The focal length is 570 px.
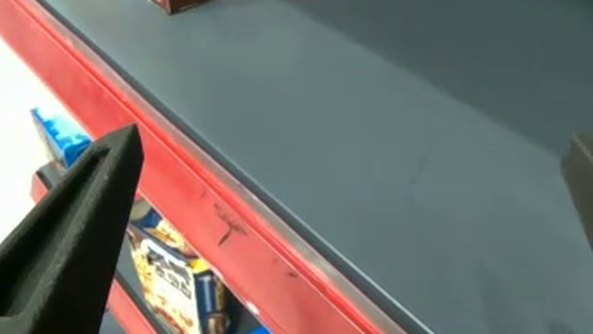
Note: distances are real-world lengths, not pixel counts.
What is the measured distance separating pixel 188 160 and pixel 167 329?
16.63 inches

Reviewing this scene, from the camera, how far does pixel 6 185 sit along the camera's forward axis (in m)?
1.471

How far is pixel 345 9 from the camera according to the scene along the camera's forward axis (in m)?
0.389

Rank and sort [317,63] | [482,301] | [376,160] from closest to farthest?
[482,301], [376,160], [317,63]

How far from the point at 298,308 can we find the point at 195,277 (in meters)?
0.301

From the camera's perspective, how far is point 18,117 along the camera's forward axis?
5.348 feet

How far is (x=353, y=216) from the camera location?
0.827 ft

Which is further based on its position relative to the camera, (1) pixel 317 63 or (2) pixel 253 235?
(1) pixel 317 63

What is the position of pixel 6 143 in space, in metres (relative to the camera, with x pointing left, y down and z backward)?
(0.795, -0.065, -1.567)

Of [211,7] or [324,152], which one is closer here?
[324,152]

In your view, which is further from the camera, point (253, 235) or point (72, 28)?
point (72, 28)

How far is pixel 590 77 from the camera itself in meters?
0.325

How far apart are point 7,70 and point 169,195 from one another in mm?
1699

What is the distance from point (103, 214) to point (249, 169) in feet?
0.571

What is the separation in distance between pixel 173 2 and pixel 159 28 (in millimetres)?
22

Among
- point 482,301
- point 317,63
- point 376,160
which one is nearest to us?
point 482,301

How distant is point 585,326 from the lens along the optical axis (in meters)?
0.217

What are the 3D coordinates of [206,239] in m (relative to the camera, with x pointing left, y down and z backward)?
(0.048, 0.037, -0.297)

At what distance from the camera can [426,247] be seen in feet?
0.785

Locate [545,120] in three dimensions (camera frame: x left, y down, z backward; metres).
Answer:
(-0.131, -0.025, -0.296)

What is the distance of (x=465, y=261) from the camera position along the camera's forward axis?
23.4cm

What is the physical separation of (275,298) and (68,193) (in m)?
0.174

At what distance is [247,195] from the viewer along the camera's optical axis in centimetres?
27.2
